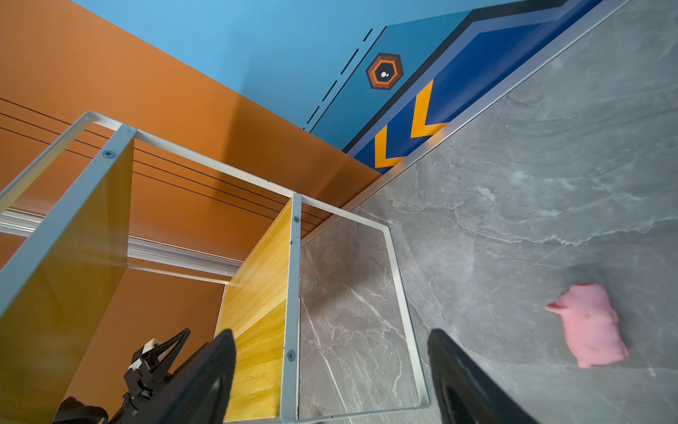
What is the lateral distance, with direction, from the gripper tips to the pink pig?
16.5 centimetres to the right.
What is the projected distance from the fingertips to the pink pig along the approach direction?
3.1 centimetres.
